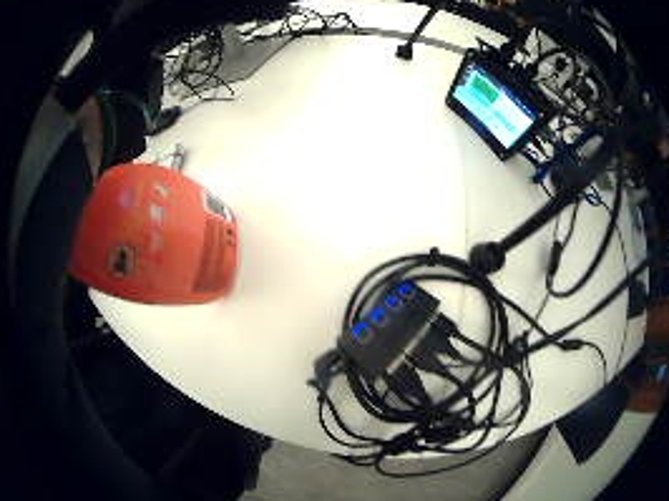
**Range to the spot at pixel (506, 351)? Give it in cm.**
14.4

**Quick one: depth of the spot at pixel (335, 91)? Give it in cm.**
25.3

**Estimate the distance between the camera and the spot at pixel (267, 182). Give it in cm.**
21.8

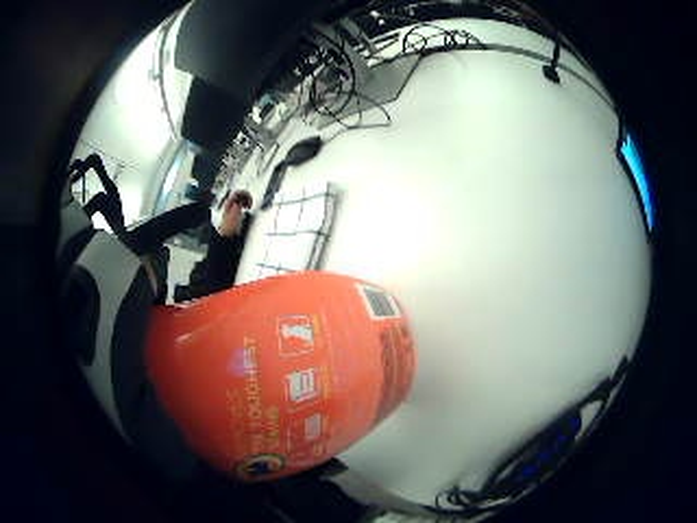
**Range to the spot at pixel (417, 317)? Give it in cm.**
13.8

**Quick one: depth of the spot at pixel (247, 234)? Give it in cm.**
43.8

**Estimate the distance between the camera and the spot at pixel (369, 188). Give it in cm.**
22.5

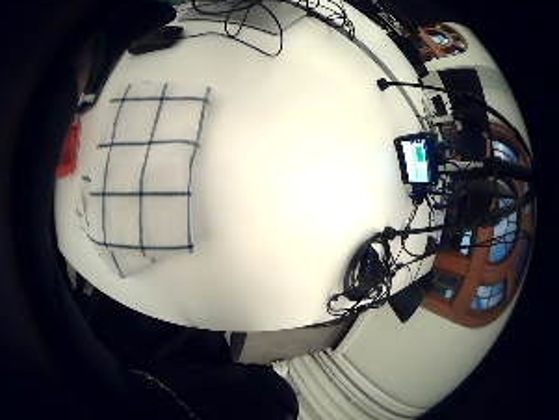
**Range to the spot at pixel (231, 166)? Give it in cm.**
16.3

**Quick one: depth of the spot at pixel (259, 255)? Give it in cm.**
18.8

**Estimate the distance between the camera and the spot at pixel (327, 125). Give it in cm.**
21.0

